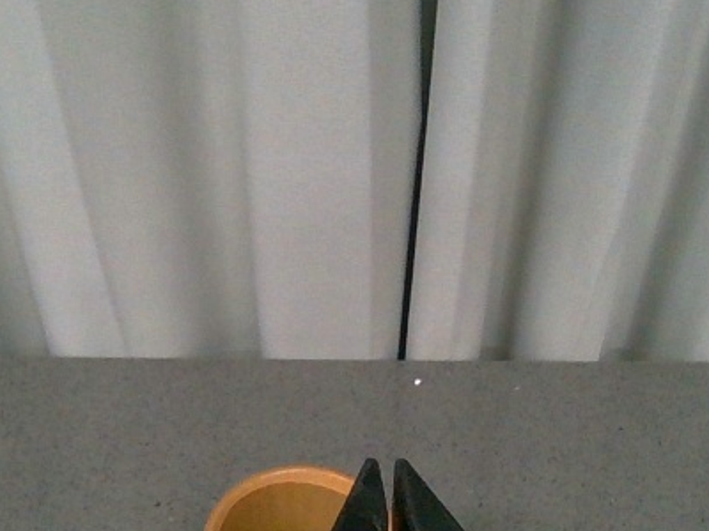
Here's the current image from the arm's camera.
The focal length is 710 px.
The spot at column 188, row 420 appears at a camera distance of 537 mm.
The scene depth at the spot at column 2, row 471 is 481 mm.
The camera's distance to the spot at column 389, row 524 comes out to 85 mm.
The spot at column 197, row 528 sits 442 mm from the camera.
